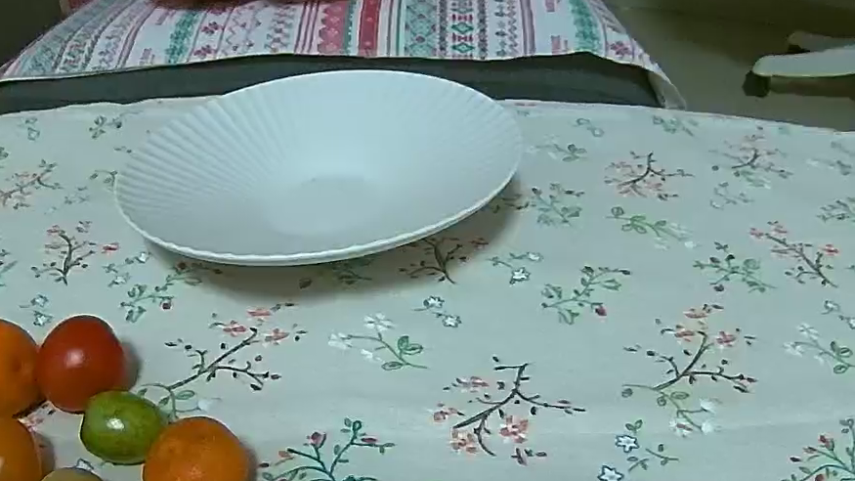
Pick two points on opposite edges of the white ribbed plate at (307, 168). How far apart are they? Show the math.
True size ≈ 20.8 cm
Opposite edges: (117, 190), (521, 145)
Apparent size = √((521 - 117)² + (190 - 145)²) = 406 px
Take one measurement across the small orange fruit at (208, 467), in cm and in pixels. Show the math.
True size ≈ 3.7 cm
Opposite edges: (145, 458), (251, 473)
Apparent size = √((251 - 145)² + (473 - 458)²) = 107 px
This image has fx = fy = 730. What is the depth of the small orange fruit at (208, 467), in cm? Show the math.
Depth = focal length · true size / apparent size = 730 · 3.7 / 107 = 25.2 cm
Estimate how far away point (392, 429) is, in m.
0.270
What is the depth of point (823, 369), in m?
0.281
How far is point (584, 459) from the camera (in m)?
0.256
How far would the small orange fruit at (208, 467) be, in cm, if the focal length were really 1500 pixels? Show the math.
Depth = focal length · true size / apparent size = 1500 · 3.7 / 107 = 51.9 cm
